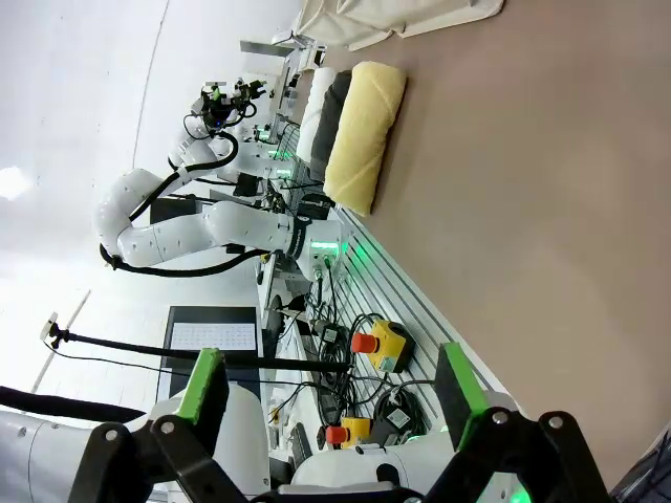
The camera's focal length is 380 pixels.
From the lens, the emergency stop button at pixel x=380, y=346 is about 66.8 cm away.
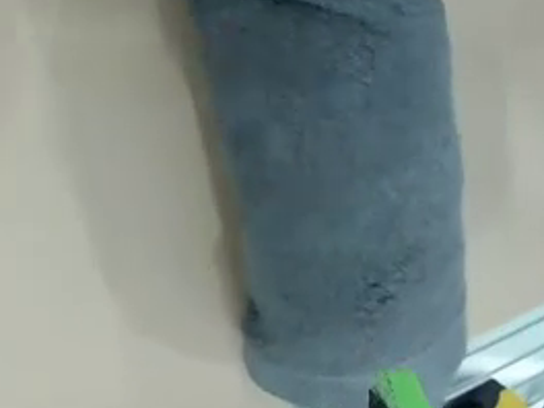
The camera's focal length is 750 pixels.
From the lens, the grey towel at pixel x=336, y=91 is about 19.8 cm away.
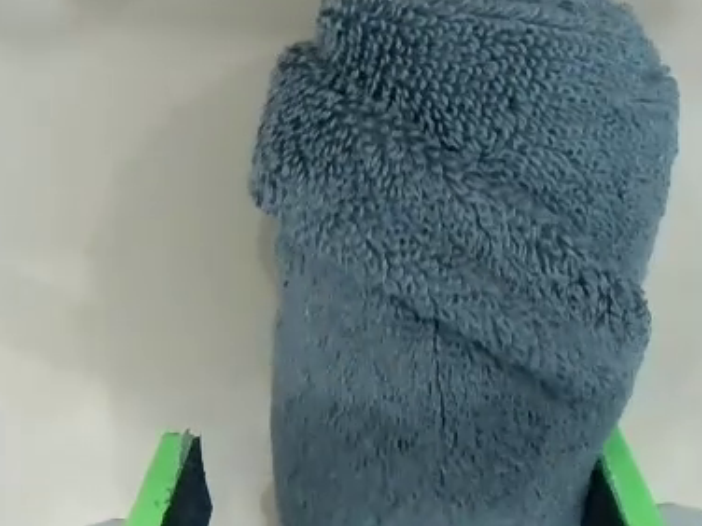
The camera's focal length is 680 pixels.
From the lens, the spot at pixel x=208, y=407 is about 18.0 cm away.
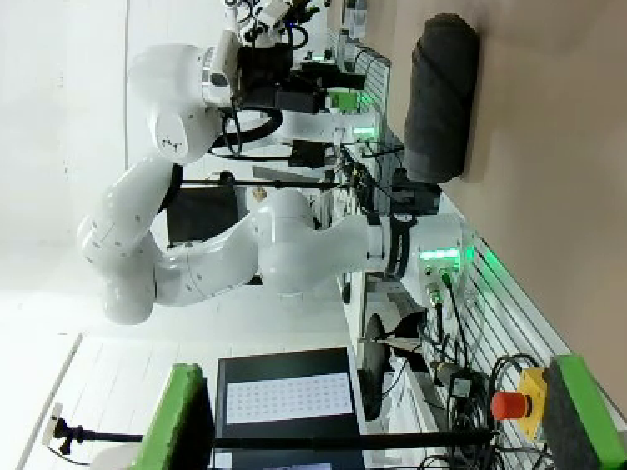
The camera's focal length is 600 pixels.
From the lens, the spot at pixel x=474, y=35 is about 69.5 cm away.
